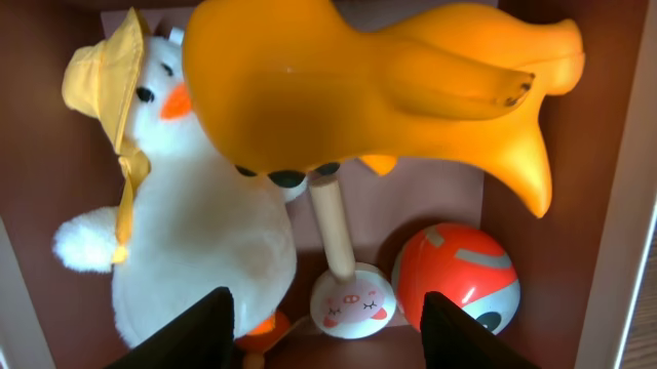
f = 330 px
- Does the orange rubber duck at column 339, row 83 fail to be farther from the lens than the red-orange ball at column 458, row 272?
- Yes.
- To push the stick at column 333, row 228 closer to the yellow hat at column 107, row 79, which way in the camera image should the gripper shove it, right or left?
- Left.
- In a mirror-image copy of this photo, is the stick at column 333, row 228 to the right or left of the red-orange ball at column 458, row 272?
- Right.
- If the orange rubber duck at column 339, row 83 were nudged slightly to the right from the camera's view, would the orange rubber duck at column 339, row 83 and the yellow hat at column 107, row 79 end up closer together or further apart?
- Further apart.
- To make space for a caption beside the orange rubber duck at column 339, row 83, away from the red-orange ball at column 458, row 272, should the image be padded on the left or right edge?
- Left.
